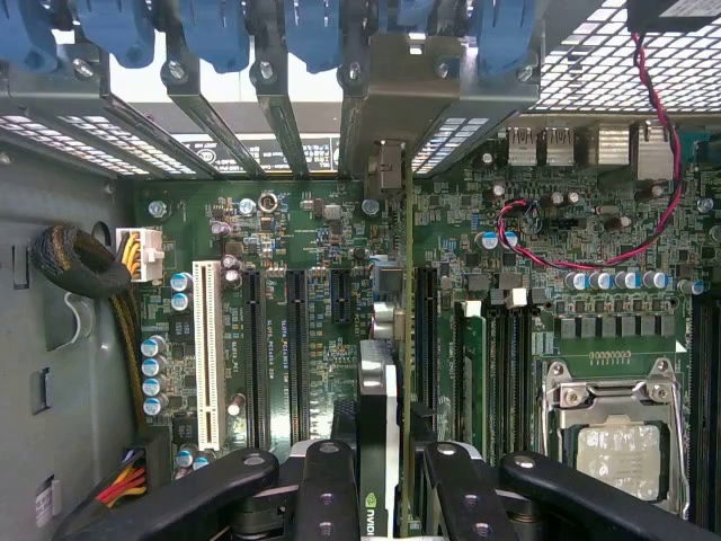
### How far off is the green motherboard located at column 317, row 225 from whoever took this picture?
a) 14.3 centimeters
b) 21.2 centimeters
b

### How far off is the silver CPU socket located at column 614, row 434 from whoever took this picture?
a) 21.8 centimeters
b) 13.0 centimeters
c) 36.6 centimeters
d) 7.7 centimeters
a

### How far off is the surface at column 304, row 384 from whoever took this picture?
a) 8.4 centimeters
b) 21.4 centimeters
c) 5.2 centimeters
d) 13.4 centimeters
b

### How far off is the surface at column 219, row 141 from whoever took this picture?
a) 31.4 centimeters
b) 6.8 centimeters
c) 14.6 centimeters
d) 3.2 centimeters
c

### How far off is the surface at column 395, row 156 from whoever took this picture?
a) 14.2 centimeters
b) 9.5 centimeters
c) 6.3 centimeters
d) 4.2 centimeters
a

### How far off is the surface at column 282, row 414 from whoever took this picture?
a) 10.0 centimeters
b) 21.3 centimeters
b

